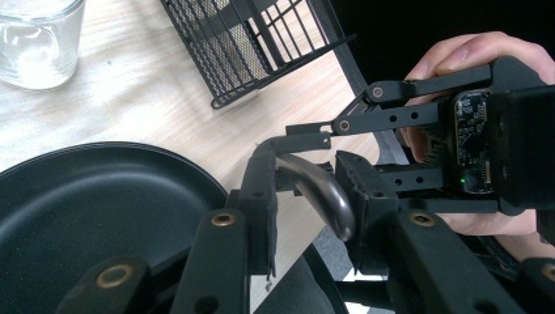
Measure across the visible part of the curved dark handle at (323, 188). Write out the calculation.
Actual size ≈ 1.1 cm
Endpoints: (309, 201), (334, 179)
Apparent size = √((334 − 309)² + (201 − 179)²) = 33 px
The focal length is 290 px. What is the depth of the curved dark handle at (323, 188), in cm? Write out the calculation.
Depth = focal length × actual size / apparent size = 290 × 1.1 / 33 = 9.7 cm
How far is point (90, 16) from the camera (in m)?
0.244
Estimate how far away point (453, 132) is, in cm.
13.4
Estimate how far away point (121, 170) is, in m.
0.222
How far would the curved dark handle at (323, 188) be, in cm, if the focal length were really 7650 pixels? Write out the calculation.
Depth = focal length × actual size / apparent size = 7650 × 1.1 / 33 = 255.0 cm
